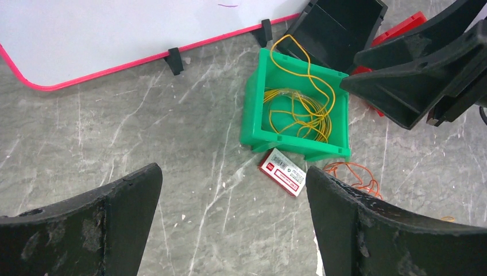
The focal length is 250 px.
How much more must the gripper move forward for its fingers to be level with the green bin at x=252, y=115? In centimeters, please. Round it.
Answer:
Roughly 13 centimeters.
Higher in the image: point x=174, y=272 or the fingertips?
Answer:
The fingertips.
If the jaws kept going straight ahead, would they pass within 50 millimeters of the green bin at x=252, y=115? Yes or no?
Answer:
no
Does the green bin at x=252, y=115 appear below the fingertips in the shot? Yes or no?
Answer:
No.
